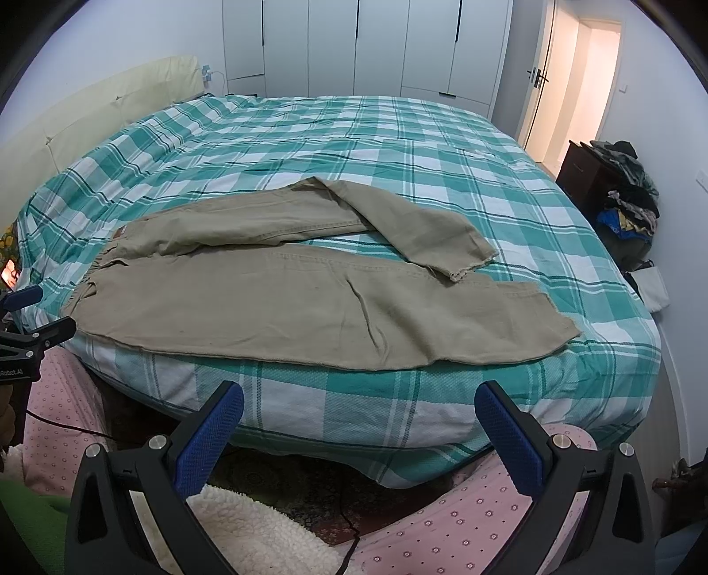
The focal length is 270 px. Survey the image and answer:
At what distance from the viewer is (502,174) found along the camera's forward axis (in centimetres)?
64.8

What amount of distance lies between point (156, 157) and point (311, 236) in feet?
2.766

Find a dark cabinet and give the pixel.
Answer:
(580,173)

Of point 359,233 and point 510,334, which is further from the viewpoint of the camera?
point 359,233

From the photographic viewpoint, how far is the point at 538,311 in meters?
0.340

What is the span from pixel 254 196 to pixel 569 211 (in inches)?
29.40

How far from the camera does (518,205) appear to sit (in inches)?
21.54

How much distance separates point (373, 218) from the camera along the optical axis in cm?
42.1

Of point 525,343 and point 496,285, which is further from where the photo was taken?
point 496,285

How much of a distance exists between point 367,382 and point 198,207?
1.537 ft

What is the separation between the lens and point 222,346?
0.292 meters

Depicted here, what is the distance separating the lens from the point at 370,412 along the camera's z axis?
0.261 metres

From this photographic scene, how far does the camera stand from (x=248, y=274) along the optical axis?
0.365 metres

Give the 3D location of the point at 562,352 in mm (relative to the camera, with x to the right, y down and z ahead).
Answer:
(279, 66, 292)

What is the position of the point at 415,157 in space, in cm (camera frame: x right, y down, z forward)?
(15.7, -40.3, 66.0)

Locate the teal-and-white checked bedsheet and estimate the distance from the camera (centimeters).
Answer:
(398, 146), 70.5 centimeters

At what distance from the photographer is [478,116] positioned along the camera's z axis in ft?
3.854

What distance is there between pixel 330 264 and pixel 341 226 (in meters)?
0.078

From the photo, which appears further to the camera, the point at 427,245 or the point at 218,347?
the point at 427,245
